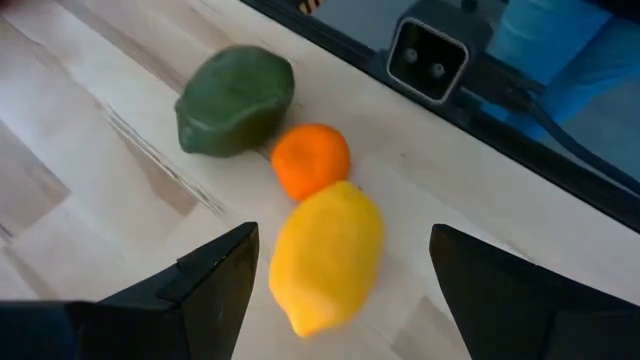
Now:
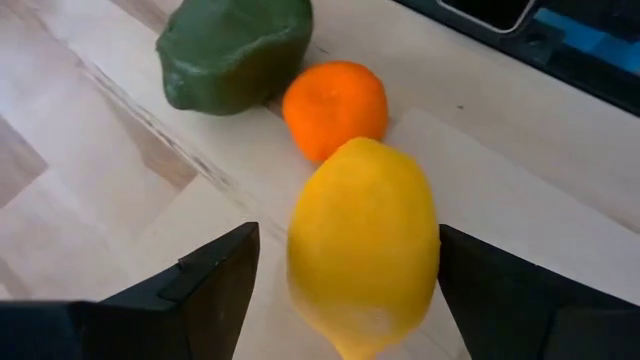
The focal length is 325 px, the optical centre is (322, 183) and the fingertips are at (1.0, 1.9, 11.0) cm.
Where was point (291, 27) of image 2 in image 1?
[277, 97]
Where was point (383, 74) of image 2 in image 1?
[347, 128]
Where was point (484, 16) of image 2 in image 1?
[420, 88]
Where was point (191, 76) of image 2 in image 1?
[201, 131]
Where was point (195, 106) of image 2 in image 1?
[202, 151]
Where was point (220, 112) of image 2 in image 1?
[221, 155]
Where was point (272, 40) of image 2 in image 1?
[262, 107]
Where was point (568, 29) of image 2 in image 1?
[481, 100]
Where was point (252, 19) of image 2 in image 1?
[247, 90]
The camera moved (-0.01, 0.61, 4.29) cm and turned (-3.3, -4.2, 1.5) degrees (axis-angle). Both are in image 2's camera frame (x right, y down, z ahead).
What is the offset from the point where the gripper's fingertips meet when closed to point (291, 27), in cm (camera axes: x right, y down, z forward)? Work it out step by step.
Same point in image 1: (277, 97)
Lens distortion: small
Without the rotation = (277, 97) rotated by (3.3, 4.2, -1.5) degrees = (298, 78)
Shift in y = 78 - 27 = 51 px
Pixels from centre = 78 - 183 = -105 px
Depth = (focal length × move down - pixels from centre × move ahead) / shift = (325 × 0.61 - (-105) × 4.29) / 51 = (198.25 - (-450.45)) / 51 = 648.7 / 51 = 12.7 cm
Right of the camera = (x - centre x) × depth / focal length = (291 - 322) × 12.7 / 325 = -1.2 cm
Down from the camera = (y - centre y) × depth / focal length = (27 - 183) × 12.7 / 325 = -6.1 cm
Offset = (right, down, depth) - fingertips = (-1.2, -6.1, 12.7) - (1.0, 1.9, 11.0) = (-2.2, -8.0, 1.7) cm
Between the fingers? no
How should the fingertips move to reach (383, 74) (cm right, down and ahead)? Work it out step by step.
Same point in image 1: (347, 128)
Lens distortion: small
Without the rotation = (347, 128) rotated by (3.3, 4.2, -1.5) degrees = (370, 107)
Shift in y = 107 - 74 = 33 px
Pixels from centre = 107 - 183 = -76 px
Depth = (focal length × move down - pixels from centre × move ahead) / shift = (325 × 0.61 - (-76) × 4.29) / 33 = (198.25 - (-326.04)) / 33 = 524.29 / 33 = 15.9 cm
Right of the camera = (x - centre x) × depth / focal length = (383 - 322) × 15.9 / 325 = 3.0 cm
Down from the camera = (y - centre y) × depth / focal length = (74 - 183) × 15.9 / 325 = -5.3 cm
Offset = (right, down, depth) - fingertips = (3.0, -5.3, 15.9) - (1.0, 1.9, 11.0) = (2.0, -7.2, 4.9) cm
Between the fingers? no
